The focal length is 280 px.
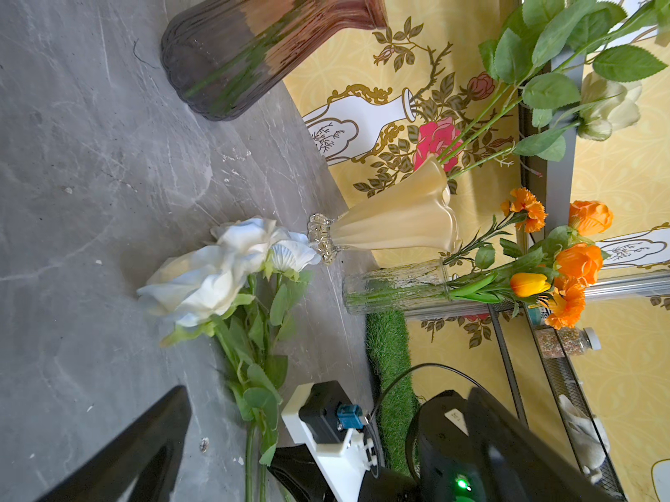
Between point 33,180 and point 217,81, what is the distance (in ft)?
0.575

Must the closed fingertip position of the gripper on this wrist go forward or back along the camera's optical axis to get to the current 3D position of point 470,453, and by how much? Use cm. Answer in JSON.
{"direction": "forward", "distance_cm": 8.6}

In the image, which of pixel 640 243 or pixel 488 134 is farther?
pixel 640 243

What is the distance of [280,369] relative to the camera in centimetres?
34.5

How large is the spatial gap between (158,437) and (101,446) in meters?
0.154

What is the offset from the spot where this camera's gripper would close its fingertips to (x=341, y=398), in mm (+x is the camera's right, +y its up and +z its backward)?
(9, -64, -135)

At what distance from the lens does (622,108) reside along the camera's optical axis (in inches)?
14.19

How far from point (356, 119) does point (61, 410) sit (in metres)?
0.589

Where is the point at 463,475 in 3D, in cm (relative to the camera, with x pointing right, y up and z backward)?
(7.8, -12.9, -17.9)

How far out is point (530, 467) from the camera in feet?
0.219

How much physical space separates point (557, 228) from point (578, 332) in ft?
1.060

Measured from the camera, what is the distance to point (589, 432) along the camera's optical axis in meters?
0.586

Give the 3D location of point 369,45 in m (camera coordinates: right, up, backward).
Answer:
(0.060, 0.343, -0.494)

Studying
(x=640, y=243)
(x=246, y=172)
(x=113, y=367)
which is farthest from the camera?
(x=640, y=243)

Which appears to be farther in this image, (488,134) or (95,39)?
(488,134)

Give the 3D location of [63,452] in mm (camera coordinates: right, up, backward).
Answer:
(-161, -112, -161)

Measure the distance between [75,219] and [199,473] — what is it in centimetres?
21.1

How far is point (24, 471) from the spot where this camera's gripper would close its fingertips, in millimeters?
182

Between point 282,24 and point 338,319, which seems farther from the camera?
point 338,319

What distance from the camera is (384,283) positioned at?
21.43 inches

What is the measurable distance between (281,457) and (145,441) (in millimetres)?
249

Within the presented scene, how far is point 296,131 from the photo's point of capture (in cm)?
52.9

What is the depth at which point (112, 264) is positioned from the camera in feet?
0.665

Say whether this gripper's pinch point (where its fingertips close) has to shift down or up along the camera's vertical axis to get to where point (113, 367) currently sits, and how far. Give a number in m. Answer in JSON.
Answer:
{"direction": "down", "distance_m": 0.029}

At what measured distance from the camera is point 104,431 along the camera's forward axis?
0.592 feet

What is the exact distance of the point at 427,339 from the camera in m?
0.969

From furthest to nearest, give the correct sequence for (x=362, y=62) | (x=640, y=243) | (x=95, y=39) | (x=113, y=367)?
(x=640, y=243), (x=362, y=62), (x=95, y=39), (x=113, y=367)
